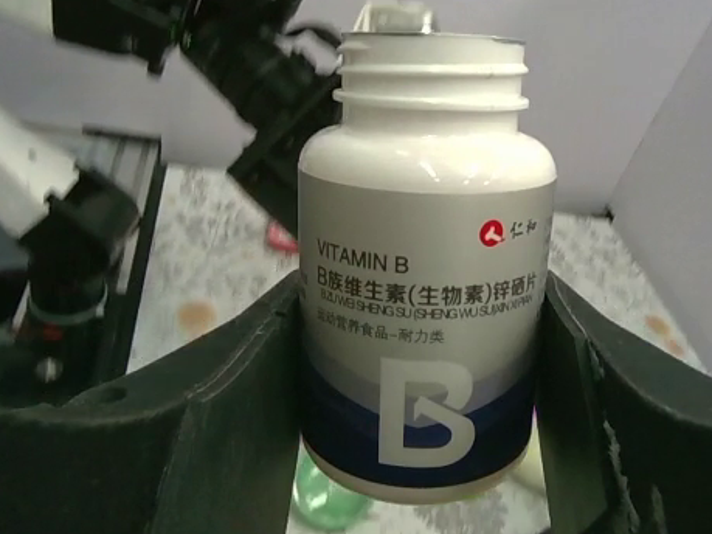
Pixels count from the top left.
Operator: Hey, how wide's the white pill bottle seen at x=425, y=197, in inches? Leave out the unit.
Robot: 1.8
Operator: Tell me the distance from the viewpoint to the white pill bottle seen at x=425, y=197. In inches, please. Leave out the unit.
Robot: 3.8
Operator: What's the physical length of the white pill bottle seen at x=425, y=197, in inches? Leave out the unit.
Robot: 3.3
